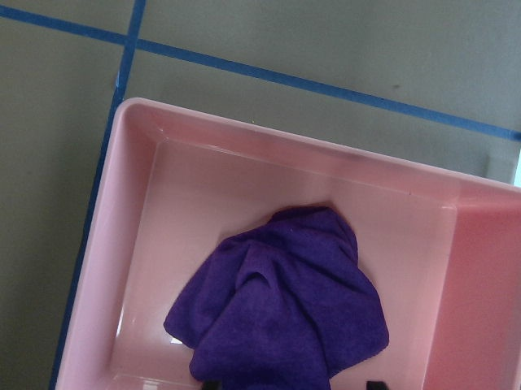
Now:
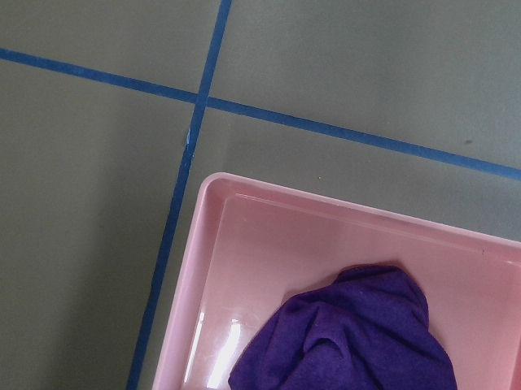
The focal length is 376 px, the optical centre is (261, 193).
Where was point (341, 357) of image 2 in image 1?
[270, 290]
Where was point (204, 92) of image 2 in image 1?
[133, 34]
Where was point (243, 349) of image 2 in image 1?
[179, 293]
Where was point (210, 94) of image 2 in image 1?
[139, 36]
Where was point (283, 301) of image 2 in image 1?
[217, 243]
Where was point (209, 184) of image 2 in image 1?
[126, 109]
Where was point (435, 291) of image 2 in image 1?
[365, 230]
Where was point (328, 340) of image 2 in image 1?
[257, 273]
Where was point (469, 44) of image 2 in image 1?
out of view
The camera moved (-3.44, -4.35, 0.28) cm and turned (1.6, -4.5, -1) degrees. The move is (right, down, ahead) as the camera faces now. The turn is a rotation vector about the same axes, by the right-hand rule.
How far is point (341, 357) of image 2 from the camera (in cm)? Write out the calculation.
Same point in image 1: (270, 290)
Lens distortion: small
Corrected for the turn = (270, 290) rotated by (-1.6, 4.5, 1) degrees = (298, 302)
Shift in y = 302 - 357 = -55 px
Pixels from centre = 302 - 193 = 109 px
Depth = (focal length * move down - pixels from centre * move ahead) / shift = (376 * (-4.35) - 109 * 0.28) / (-55) = (-1635.6 - 30.52) / (-55) = -1666.12 / (-55) = 30.3 cm
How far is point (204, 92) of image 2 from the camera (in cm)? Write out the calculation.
Same point in image 1: (133, 34)
Lens distortion: small
Corrected for the turn = (133, 34) rotated by (-1.6, 4.5, 1) degrees = (169, 48)
Shift in y = 48 - 92 = -44 px
Pixels from centre = 48 - 193 = -145 px
Depth = (focal length * move down - pixels from centre * move ahead) / shift = (376 * (-4.35) - (-145) * 0.28) / (-44) = (-1635.6 - (-40.6)) / (-44) = -1595 / (-44) = 36.2 cm
